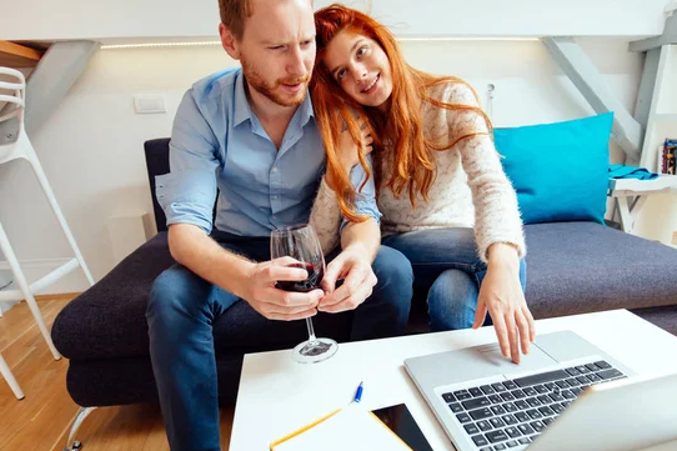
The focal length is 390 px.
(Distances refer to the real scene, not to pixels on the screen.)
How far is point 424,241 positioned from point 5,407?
4.60 feet

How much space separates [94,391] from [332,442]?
90cm

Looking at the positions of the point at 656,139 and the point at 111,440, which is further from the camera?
the point at 656,139

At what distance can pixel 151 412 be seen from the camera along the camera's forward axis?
3.79 feet

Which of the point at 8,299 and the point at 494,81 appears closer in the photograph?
the point at 8,299

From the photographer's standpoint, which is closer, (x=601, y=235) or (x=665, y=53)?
(x=601, y=235)

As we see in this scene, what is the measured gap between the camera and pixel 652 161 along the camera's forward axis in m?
1.96

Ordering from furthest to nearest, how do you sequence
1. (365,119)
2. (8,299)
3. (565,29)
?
(565,29) > (8,299) > (365,119)

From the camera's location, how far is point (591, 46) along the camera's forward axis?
1985 millimetres

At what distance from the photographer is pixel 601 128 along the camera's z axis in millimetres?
1568

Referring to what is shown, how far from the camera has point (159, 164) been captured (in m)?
1.60

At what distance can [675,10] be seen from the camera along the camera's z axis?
1.80 m

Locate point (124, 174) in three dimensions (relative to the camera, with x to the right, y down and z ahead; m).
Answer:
(-1.02, -0.24, 1.84)

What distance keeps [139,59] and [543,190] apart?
5.96ft

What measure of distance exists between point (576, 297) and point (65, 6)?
2092 millimetres

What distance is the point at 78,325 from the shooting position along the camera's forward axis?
0.96 m

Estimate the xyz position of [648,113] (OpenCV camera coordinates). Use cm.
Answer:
(156, -57, 196)

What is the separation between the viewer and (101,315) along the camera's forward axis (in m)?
0.97

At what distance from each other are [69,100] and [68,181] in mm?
373

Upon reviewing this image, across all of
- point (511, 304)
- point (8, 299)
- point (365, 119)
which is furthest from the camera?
point (8, 299)

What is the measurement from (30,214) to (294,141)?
1623mm

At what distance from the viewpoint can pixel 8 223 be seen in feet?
6.10

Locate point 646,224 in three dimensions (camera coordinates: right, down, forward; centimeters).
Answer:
(162, -1, 203)
